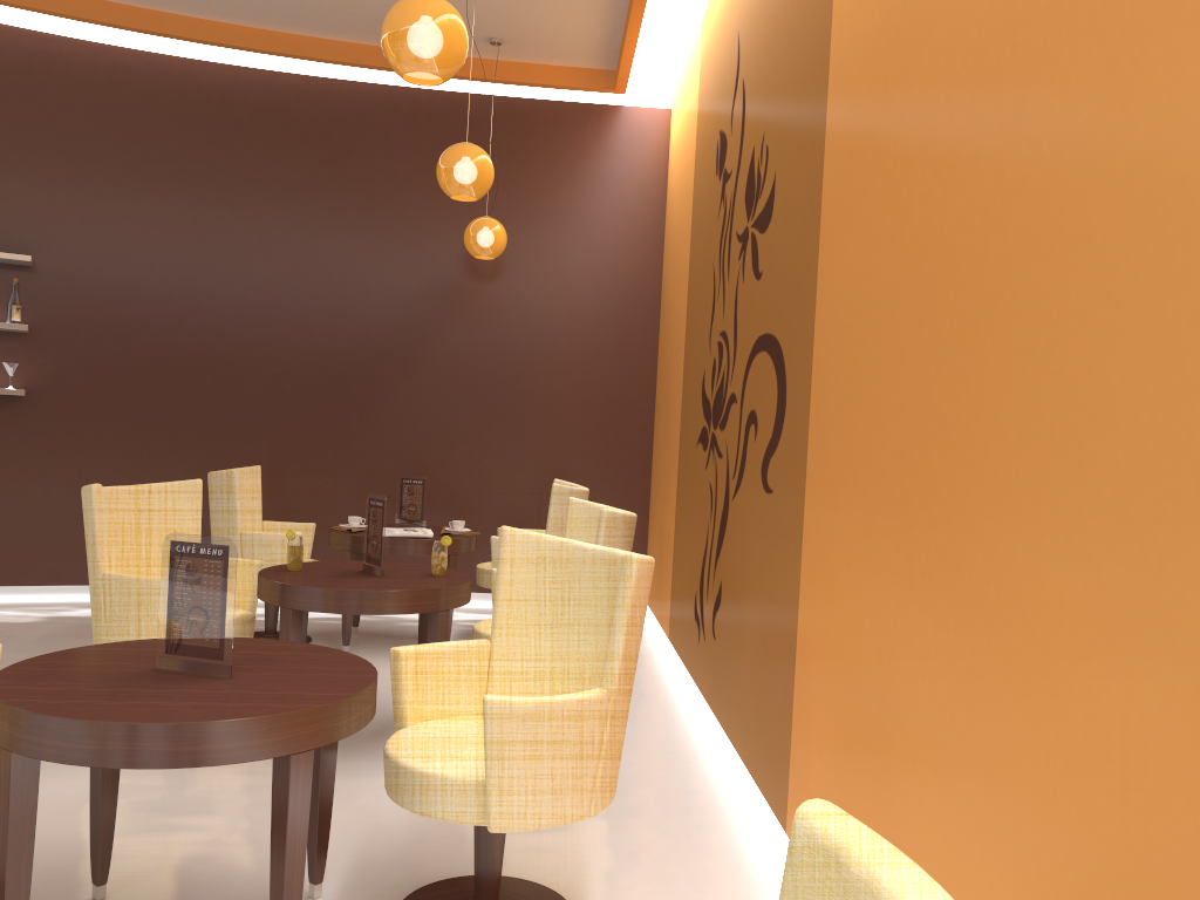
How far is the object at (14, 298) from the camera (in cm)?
679.1
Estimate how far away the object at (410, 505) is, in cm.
629.5
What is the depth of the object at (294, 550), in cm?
433.2
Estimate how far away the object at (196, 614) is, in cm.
250.8
